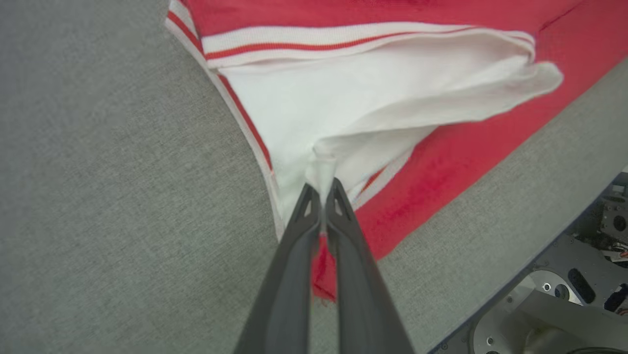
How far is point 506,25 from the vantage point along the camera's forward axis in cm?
15.6

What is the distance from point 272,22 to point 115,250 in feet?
0.510

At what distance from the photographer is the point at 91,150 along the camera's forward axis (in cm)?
13.7

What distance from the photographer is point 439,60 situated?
0.135 m

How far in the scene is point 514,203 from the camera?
6.02 inches

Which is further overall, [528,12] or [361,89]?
[528,12]

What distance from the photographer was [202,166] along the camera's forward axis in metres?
0.138

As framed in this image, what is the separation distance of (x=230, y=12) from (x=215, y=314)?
0.167 m

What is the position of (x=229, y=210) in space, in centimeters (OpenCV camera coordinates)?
(-4.9, 2.4, 13.6)

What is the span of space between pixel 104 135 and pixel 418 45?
0.192 metres

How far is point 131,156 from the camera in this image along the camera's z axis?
137 mm

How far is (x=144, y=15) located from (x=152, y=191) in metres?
0.115

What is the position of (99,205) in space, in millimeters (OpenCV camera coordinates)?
(-124, 21, 133)

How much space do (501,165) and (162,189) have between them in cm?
21.0

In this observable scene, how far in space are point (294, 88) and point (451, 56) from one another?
0.302 feet

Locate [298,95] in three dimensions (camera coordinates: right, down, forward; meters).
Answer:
(-0.008, -0.039, 0.126)

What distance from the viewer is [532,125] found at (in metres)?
0.155

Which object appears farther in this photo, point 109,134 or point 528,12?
point 528,12

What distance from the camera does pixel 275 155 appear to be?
0.122 metres

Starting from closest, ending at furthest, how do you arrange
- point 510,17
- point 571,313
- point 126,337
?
1. point 126,337
2. point 510,17
3. point 571,313

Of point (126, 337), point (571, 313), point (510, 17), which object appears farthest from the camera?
point (571, 313)

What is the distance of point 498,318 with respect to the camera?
0.331 meters

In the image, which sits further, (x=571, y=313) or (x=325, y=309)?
(x=571, y=313)
